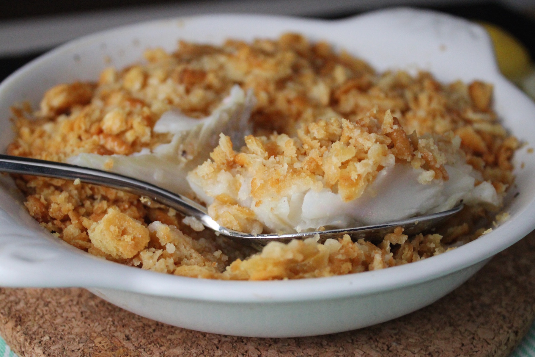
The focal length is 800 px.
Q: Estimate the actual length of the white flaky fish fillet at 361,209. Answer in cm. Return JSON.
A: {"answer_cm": 8.0}
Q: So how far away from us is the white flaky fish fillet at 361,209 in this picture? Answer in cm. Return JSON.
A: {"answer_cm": 21.4}
